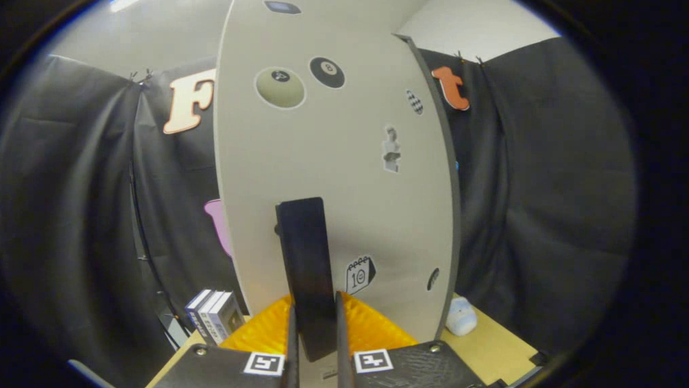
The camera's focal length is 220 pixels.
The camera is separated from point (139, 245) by 60 cm.
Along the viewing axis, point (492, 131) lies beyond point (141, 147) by 31 cm.
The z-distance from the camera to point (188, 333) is 65 cm.
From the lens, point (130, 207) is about 59 cm away.
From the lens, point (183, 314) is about 66 cm away.
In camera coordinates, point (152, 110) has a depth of 63 cm.
